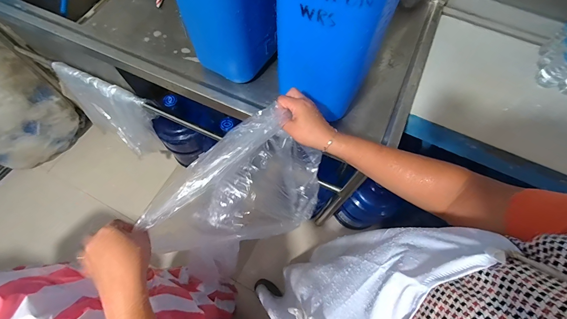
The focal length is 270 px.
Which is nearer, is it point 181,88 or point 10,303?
point 10,303

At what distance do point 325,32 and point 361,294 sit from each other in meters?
0.353

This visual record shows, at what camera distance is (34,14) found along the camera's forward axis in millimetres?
760

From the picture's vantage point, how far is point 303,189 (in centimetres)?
61.2

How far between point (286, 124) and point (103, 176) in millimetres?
1465

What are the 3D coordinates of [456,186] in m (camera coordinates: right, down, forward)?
(0.241, 0.038, 0.376)

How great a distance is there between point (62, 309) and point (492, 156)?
0.921 metres

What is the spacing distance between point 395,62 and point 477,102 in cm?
30.0

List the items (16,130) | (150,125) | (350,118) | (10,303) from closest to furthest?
(10,303) < (350,118) < (150,125) < (16,130)

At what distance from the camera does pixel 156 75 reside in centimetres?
68.9

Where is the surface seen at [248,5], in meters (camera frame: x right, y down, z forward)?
(-0.064, -0.282, 0.493)

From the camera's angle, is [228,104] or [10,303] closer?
[10,303]

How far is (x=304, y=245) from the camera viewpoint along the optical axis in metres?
1.396

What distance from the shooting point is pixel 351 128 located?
0.622 m

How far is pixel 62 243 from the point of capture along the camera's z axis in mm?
1426

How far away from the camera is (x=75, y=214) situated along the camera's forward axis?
1482 millimetres

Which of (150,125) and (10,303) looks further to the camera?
(150,125)

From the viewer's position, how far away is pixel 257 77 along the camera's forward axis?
0.677 meters

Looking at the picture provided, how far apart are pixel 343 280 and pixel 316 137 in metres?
0.217

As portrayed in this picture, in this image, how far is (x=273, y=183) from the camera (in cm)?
53.0

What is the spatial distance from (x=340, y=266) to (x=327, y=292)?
0.190 ft

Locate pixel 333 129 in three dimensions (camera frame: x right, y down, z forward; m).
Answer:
(0.083, -0.050, 0.449)

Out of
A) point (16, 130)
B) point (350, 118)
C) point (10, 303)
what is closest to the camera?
point (10, 303)
